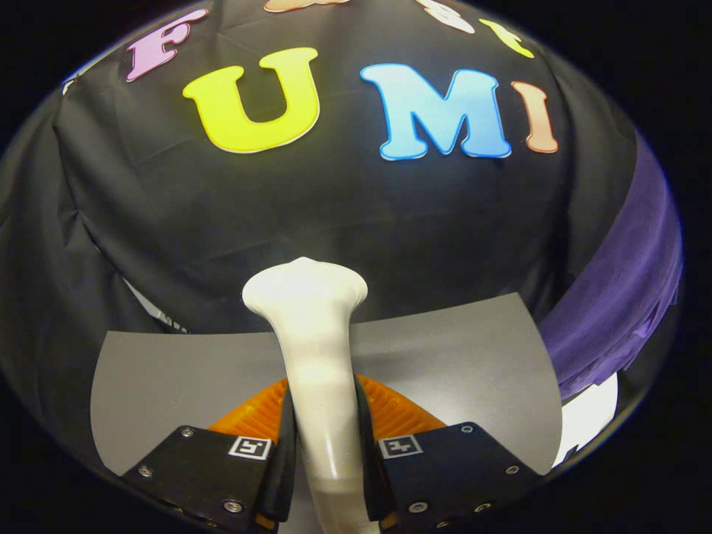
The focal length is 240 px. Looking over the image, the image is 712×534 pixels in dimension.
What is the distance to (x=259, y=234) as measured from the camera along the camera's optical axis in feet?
1.85

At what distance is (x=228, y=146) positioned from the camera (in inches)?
16.41

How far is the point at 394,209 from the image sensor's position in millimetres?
598

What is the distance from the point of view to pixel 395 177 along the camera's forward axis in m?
0.55

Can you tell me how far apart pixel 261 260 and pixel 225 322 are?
305 millimetres

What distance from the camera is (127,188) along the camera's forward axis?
36.5cm

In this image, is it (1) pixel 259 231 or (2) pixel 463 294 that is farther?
(2) pixel 463 294

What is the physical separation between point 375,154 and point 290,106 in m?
0.23

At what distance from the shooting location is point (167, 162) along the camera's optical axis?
14.96 inches

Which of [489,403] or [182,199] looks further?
[182,199]

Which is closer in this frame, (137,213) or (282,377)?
(282,377)

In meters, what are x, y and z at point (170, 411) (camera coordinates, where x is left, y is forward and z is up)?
(0.184, 0.149, -0.172)

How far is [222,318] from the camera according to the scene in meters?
0.69

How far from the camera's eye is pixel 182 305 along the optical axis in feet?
2.02

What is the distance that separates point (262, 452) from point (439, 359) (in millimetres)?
174

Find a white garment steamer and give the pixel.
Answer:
(312, 348)

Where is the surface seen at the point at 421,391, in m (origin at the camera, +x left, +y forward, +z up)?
(-0.059, 0.175, -0.118)

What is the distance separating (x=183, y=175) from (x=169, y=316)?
534 mm

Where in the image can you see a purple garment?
(622, 297)

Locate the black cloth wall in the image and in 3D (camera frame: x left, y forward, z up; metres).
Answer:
(318,208), at (0.087, 0.567, 0.164)

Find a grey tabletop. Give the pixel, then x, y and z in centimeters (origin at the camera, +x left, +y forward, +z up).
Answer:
(452, 356), at (-8.8, 19.2, -8.9)
